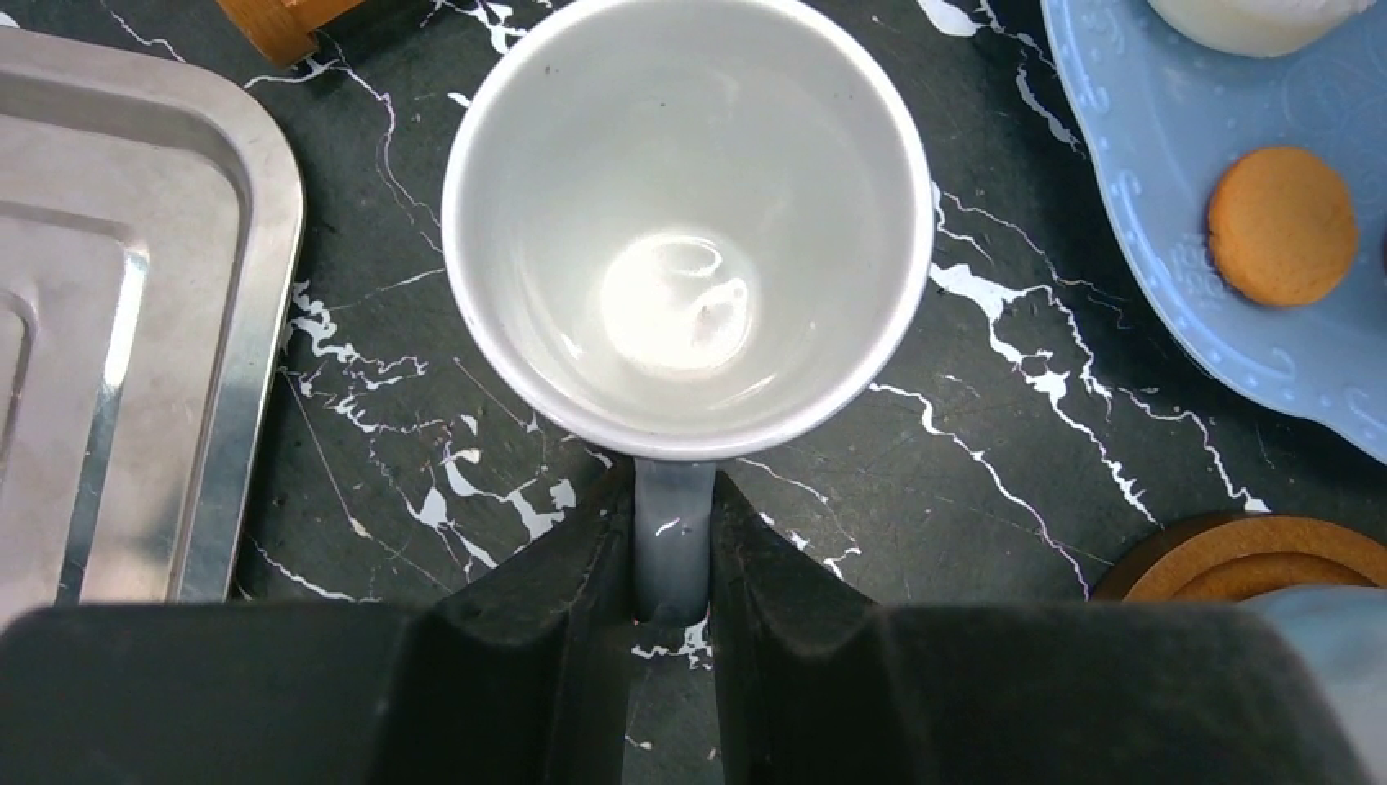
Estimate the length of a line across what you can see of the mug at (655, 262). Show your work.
Real size: about 6.2 cm
Opposite edges: (462, 123), (848, 401)
Apparent size = sqrt((848 - 462)^2 + (401 - 123)^2) = 476 px
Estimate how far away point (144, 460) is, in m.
0.179
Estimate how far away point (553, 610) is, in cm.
7.6
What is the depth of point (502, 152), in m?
0.096
